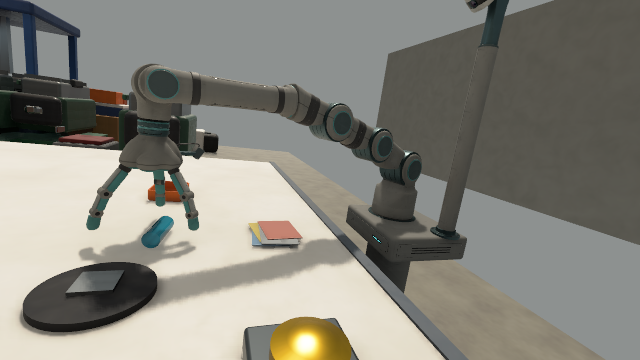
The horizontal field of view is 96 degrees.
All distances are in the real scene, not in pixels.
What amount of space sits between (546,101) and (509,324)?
5666 millimetres

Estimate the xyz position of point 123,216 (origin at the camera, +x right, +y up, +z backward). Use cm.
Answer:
(-50.4, -9.4, -74.1)

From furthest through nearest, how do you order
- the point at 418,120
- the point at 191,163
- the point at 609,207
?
the point at 418,120
the point at 609,207
the point at 191,163

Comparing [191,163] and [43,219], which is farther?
[191,163]

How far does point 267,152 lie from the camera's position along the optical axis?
9349mm

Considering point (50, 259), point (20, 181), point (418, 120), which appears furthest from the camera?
point (418, 120)

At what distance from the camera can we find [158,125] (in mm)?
597

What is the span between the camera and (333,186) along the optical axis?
5657 mm

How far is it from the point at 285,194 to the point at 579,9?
23.974ft

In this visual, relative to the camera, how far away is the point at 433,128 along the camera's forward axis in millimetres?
8900

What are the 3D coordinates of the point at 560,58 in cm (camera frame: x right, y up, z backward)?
(470.5, 237.7, -566.0)

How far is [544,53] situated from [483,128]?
190.5cm

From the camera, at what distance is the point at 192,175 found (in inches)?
49.75

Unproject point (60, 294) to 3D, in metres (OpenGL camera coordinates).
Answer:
(-0.368, -0.162, -0.410)

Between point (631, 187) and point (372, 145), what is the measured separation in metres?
6.061

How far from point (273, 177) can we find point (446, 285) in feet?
6.125

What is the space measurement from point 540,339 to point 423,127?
26.726ft

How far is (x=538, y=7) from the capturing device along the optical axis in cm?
611.9

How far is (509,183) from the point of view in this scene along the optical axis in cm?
649.1

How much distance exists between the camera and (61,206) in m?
0.751

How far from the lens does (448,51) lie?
334.55 inches

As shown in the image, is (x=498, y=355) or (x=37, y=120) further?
(x=37, y=120)
